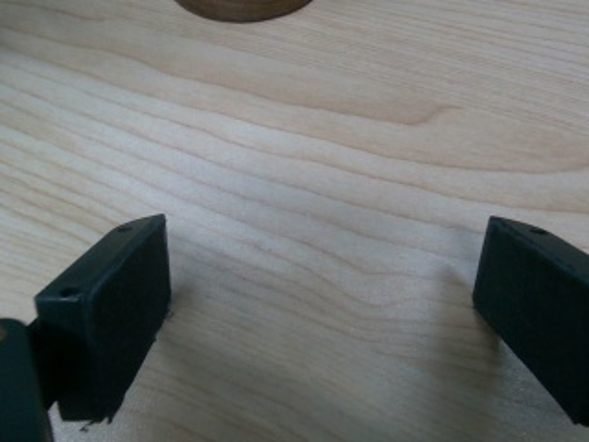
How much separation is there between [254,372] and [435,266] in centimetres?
5.4

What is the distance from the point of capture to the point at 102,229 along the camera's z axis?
4.37 inches

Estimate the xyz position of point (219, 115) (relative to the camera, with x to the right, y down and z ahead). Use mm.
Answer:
(-25, -35, 131)

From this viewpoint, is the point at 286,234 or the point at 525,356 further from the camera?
the point at 286,234

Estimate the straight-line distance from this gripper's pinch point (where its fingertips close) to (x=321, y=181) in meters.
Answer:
0.02

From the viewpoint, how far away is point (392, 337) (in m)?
0.10

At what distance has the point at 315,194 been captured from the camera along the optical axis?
4.60 inches

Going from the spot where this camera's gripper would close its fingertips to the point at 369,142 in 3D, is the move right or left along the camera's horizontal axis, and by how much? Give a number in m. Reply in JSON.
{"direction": "right", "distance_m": 0.018}

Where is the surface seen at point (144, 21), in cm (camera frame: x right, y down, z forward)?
(-5.8, -7.8, 15.3)

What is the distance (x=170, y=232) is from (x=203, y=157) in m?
0.03

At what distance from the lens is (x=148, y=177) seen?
0.391 ft

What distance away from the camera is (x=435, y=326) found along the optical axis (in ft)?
0.33

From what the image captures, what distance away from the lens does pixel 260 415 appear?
90 mm

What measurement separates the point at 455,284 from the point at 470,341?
15 mm

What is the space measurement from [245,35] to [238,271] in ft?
0.31

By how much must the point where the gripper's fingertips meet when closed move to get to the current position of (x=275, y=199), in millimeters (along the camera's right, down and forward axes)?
(-11, -13, 3)

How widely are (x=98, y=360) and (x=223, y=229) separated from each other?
0.06 metres

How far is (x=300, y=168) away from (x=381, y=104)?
0.04 metres

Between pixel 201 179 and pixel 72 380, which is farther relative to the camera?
pixel 201 179

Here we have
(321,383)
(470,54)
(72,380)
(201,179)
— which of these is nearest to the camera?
(72,380)

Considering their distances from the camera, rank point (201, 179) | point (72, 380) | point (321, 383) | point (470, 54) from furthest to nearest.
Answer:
point (470, 54), point (201, 179), point (321, 383), point (72, 380)

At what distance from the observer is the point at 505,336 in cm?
8.2

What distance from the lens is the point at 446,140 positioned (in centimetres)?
12.7

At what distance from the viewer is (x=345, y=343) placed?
98 millimetres

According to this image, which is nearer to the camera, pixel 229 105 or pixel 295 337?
pixel 295 337

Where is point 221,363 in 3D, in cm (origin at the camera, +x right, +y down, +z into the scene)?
(-1.7, 3.4, 9.5)

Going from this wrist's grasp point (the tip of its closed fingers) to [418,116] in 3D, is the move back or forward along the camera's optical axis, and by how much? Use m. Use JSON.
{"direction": "forward", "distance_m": 0.019}
